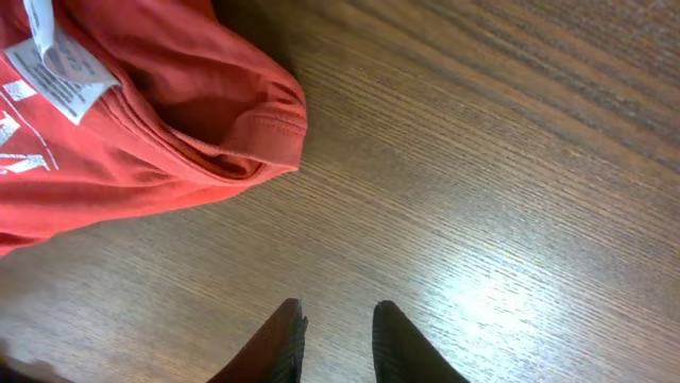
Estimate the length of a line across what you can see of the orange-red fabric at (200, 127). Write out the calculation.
Actual span ≈ 12.3 cm
Opposite edges: (20, 127), (305, 127)
Span in pixels = 305 - 20 = 285 px
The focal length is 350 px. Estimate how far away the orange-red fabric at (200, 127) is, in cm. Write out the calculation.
Distance from the camera = focal length × actual span / span in pixels = 350 × 12.3 / 285 = 15.1 cm
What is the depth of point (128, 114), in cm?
13.2
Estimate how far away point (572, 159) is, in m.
0.16
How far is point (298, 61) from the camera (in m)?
0.16
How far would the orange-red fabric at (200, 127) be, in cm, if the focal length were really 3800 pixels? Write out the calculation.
Distance from the camera = focal length × actual span / span in pixels = 3800 × 12.3 / 285 = 164.0 cm
